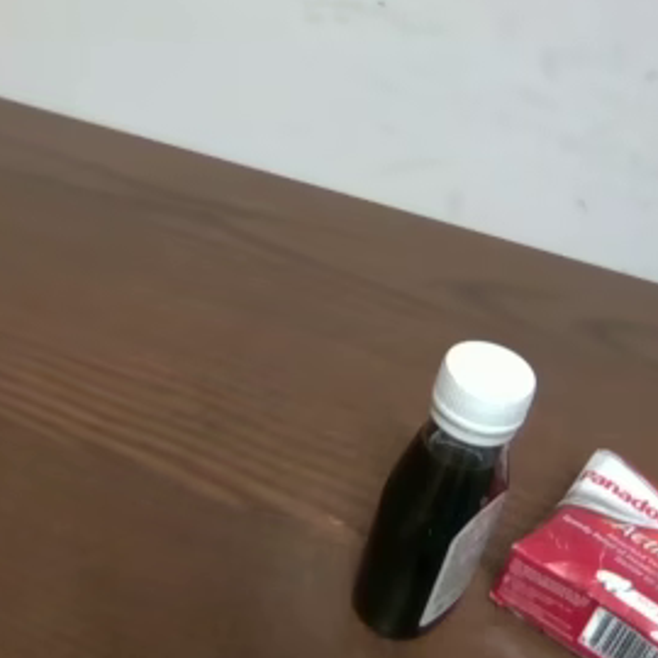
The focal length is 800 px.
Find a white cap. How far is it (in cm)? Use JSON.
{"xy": [481, 396], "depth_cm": 23.9}
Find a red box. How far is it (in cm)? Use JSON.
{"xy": [600, 576], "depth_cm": 28.6}
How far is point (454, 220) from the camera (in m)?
0.610
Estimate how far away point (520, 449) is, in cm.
39.8
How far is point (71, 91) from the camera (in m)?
0.653
